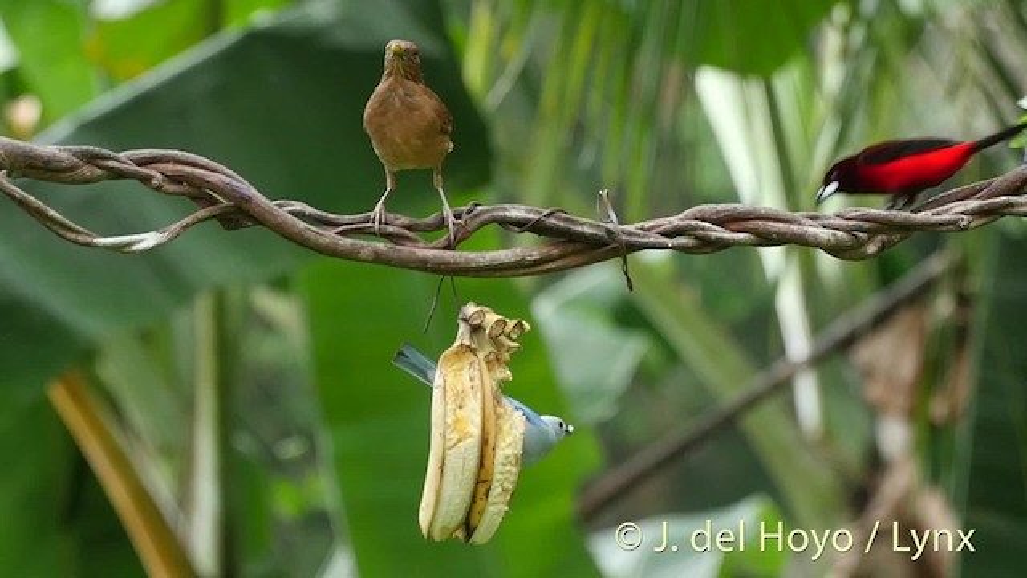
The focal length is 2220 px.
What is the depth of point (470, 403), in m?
1.694
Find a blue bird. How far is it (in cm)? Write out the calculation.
Position in the image: (535, 423)
Endpoints: (397, 352), (557, 442)
Size in the image = sqrt((557 - 397)^2 + (442 - 352)^2) = 184 px
Actual size: about 14.8 cm
Depth = focal length * actual size / size in the image = 2220 * 14.8 / 184 = 178.6 cm
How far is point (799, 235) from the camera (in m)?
1.829
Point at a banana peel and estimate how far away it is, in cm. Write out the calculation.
Position in the image: (474, 432)
Endpoints: (461, 538), (487, 307)
Size in the image = sqrt((487 - 461)^2 + (538 - 307)^2) = 232 px
Actual size: about 17.9 cm
Depth = focal length * actual size / size in the image = 2220 * 17.9 / 232 = 171.3 cm
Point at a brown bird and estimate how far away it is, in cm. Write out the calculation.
Position in the image: (408, 124)
Endpoints: (397, 40), (451, 241)
Size in the image = sqrt((451 - 397)^2 + (241 - 40)^2) = 208 px
Actual size: about 17.2 cm
Depth = focal length * actual size / size in the image = 2220 * 17.2 / 208 = 183.6 cm
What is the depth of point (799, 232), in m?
1.831
